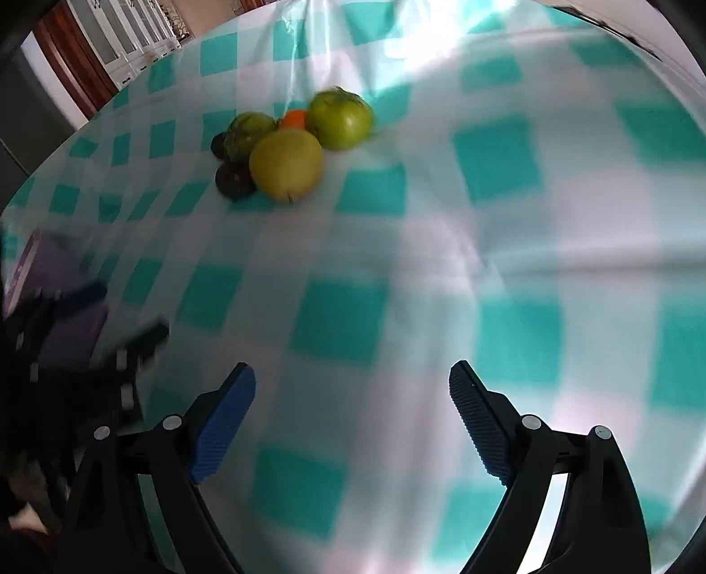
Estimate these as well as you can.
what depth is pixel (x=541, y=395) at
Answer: About 12.5 centimetres.
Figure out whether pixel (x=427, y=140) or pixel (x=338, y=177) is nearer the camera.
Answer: Pixel (x=427, y=140).
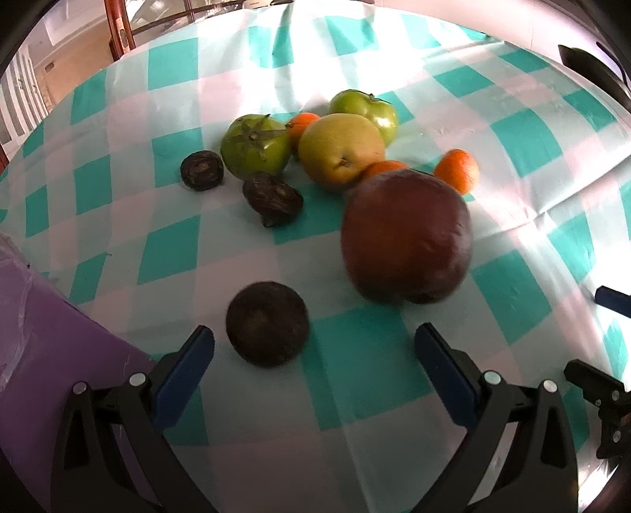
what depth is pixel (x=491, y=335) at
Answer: About 10.8 centimetres.
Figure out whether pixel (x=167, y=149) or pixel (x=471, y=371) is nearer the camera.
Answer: Pixel (x=471, y=371).
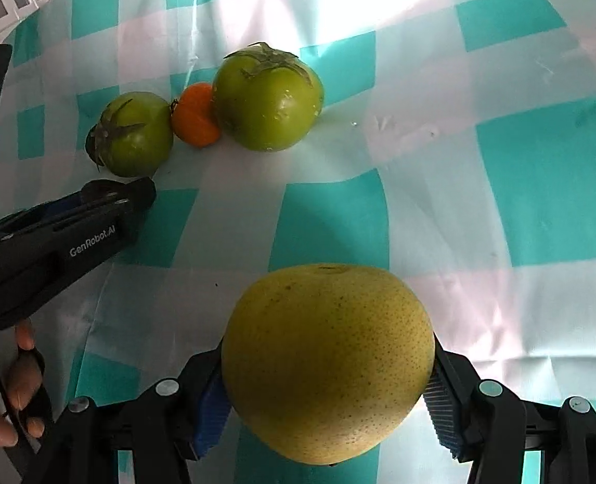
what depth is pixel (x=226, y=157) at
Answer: About 20.6 centimetres.
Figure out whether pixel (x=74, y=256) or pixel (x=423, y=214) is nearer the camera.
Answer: Pixel (x=74, y=256).
